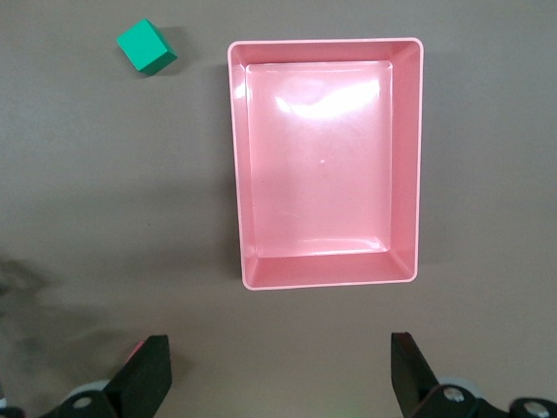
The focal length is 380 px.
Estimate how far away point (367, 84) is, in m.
0.56
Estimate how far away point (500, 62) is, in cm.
56.3
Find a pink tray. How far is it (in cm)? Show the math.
Location: (328, 273)
Endpoints: (325, 40), (329, 285)
Apparent span = sqrt((329 - 325)^2 + (285 - 40)^2) = 245 px
Actual span: about 32.4 cm
Depth = focal length * actual span / apparent span = 380 * 32.4 / 245 = 50.3 cm
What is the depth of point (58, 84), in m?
0.54
